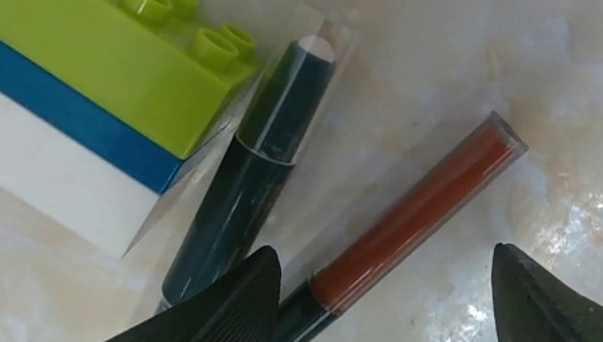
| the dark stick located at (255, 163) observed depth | 141 millimeters. |
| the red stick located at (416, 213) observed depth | 142 millimeters. |
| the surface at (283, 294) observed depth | 167 millimeters. |
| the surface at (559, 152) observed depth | 141 millimeters. |
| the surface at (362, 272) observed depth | 148 millimeters. |
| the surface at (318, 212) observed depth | 158 millimeters. |
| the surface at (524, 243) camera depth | 150 millimeters. |
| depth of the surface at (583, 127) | 138 millimeters. |
